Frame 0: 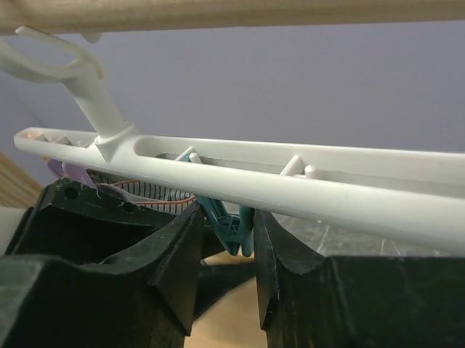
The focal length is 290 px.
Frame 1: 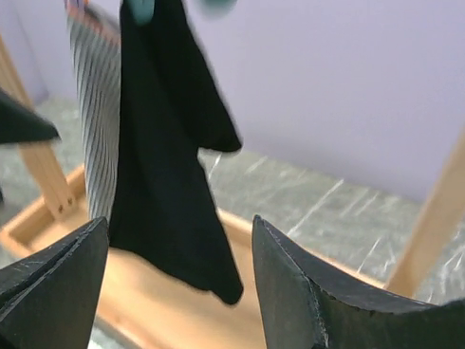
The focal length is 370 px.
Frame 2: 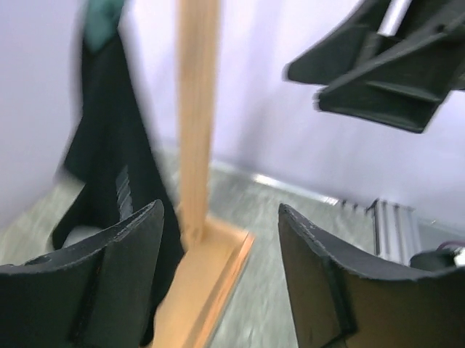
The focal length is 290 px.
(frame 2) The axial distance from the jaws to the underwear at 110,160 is 5 cm.
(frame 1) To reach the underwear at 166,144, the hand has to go left.
